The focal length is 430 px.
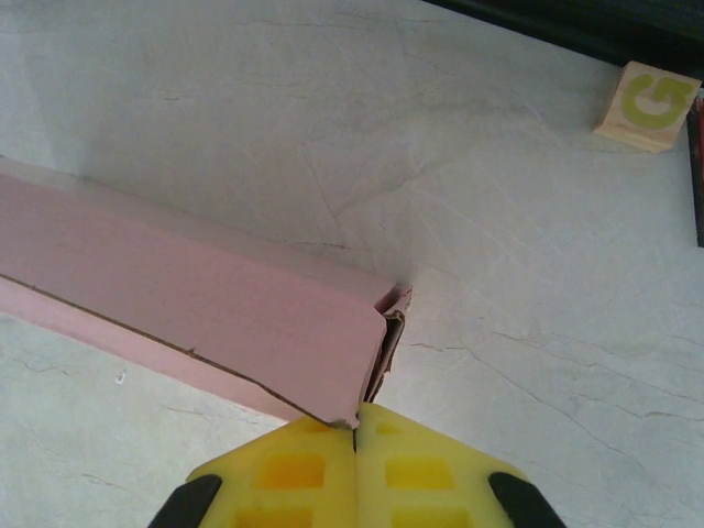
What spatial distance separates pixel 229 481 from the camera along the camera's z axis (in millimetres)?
63

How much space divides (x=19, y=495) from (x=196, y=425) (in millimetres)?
142

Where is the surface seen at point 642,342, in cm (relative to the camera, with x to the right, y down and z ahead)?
(14.3, 3.7, 20.6)

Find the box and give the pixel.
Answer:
(221, 309)

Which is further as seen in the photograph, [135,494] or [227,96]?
[135,494]

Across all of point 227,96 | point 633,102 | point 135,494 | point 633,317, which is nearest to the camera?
point 633,102

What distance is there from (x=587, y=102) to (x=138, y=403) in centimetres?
29.4

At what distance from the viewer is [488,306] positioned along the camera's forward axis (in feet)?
0.715

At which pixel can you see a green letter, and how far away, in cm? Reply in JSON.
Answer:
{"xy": [649, 105], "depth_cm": 18.4}

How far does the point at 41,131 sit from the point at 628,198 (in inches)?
12.73

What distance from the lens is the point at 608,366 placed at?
8.27 inches

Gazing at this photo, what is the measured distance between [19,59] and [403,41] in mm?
225

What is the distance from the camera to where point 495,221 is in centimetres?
21.4

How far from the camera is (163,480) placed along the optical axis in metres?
0.262

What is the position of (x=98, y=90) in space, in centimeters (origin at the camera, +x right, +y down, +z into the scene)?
(-14.3, -10.1, 24.6)

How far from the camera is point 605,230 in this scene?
0.205 m

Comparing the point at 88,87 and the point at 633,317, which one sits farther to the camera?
the point at 88,87

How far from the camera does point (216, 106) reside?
23.4cm

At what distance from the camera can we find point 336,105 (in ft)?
0.730
